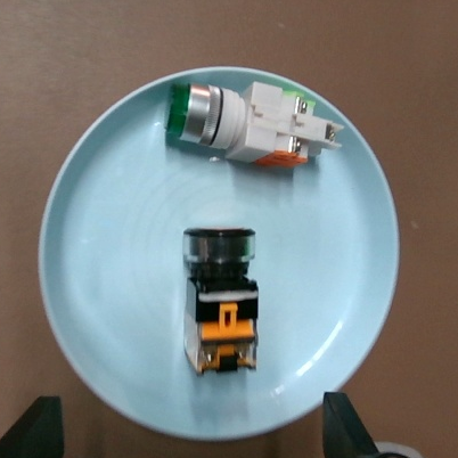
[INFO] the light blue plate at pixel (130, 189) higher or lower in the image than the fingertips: higher
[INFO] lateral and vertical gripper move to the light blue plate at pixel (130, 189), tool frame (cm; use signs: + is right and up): (-4, 8)
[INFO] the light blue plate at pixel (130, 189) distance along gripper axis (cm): 6
